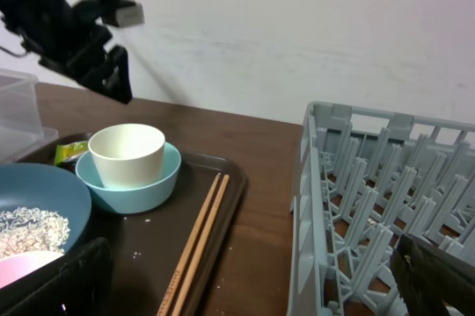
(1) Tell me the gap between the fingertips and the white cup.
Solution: Approx. 27.7 cm
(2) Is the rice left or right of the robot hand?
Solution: Left
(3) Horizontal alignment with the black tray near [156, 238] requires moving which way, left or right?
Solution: Left
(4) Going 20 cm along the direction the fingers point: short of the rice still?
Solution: No
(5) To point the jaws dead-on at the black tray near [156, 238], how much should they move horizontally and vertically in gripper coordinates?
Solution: Left by 10.0 cm, then down by 13.5 cm
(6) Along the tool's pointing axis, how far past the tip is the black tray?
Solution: Approx. 16.9 cm
